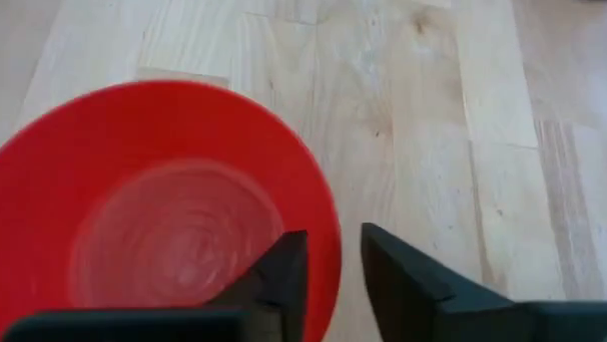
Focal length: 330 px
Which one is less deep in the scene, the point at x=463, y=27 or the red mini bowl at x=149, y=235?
red mini bowl at x=149, y=235
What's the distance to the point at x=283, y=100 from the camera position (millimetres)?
174
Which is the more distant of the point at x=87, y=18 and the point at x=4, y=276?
point at x=87, y=18
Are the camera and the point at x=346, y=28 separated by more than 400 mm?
no
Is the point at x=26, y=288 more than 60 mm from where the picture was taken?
yes
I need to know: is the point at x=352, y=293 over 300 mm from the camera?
no
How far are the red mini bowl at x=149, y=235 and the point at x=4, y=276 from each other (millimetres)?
43
